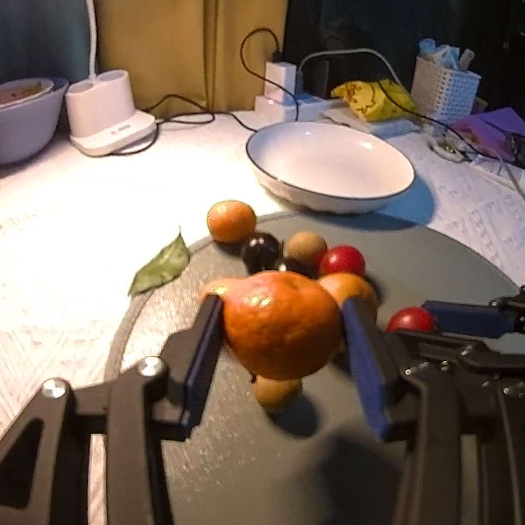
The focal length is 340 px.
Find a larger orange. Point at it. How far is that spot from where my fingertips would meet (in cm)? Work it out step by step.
Where the fingertips would meet: pixel (280, 309), depth ≈ 13.1 cm
Larger orange: pixel (284, 328), depth ≈ 10.0 cm
Ahead = object depth - fingertip depth = 10.0 - 13.1 = -3.1 cm
Right of the fingertips ≈ 0.1 cm
Down from the fingertips ≈ -0.2 cm
Distance = √(ahead² + right² + down²) = √((-3.1)² + 0.1² + (-0.2)²) = 3.1 cm
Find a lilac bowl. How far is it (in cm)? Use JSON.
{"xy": [17, 131], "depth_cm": 27.4}
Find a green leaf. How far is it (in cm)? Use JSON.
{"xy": [172, 259], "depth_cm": 22.8}
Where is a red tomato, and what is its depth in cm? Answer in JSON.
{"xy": [342, 259], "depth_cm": 21.1}
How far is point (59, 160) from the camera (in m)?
0.328
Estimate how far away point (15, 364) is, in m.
0.137
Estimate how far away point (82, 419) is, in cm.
6.0
